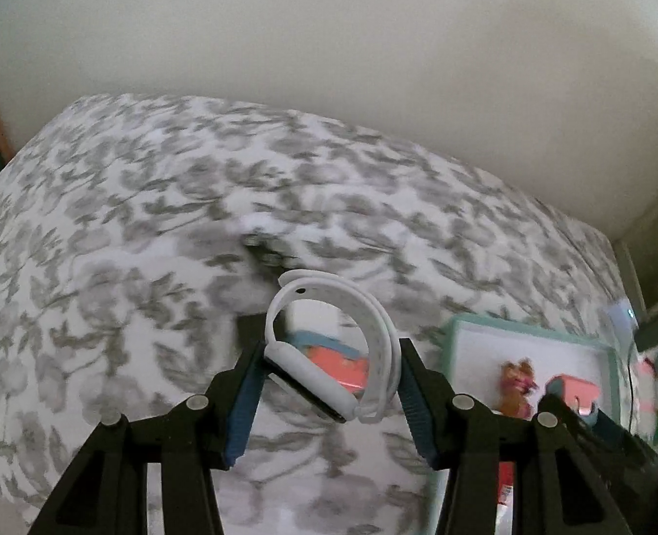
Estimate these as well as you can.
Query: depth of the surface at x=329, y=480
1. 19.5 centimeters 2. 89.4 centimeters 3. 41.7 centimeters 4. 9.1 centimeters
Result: 1
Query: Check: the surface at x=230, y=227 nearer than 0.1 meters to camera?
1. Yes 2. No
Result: 2
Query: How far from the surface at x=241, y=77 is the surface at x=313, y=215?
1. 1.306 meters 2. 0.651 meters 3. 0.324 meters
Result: 3
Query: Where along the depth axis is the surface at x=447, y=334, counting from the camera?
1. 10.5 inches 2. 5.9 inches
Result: 1
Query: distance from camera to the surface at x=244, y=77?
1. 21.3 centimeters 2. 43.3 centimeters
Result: 2
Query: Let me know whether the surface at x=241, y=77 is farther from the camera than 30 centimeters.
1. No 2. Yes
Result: 2
